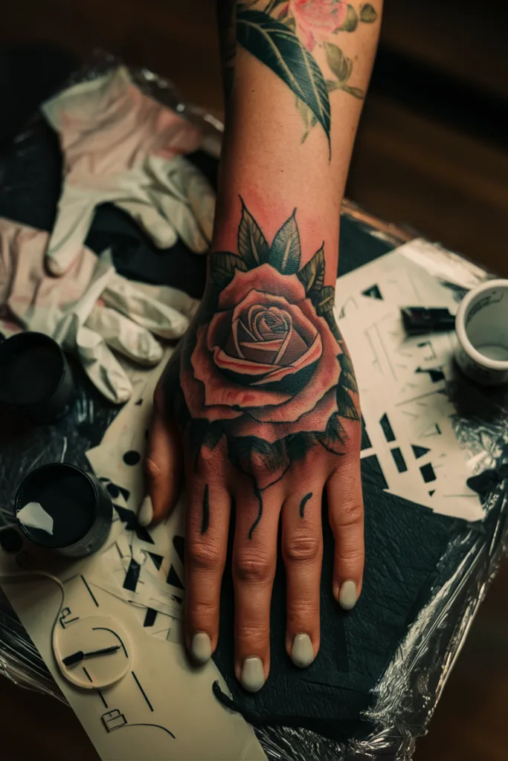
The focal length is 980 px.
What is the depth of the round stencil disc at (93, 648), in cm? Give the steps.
Edges: (52, 651), (133, 651)
Physical span ≈ 3.8 cm
Span in the image = 133 - 52 = 81 px
Depth = focal length · physical span / span in the image = 980 · 3.8 / 81 = 46.0 cm
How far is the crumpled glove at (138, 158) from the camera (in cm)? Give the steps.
Edges: (66, 88), (66, 272)
Physical span ≈ 10.2 cm
Span in the image = 272 - 88 = 184 px
Depth = focal length · physical span / span in the image = 980 · 10.2 / 184 = 54.3 cm
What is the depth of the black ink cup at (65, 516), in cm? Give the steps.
Edges: (14, 510), (112, 510)
Physical span ≈ 4.6 cm
Span in the image = 112 - 14 = 98 px
Depth = focal length · physical span / span in the image = 980 · 4.6 / 98 = 46.0 cm
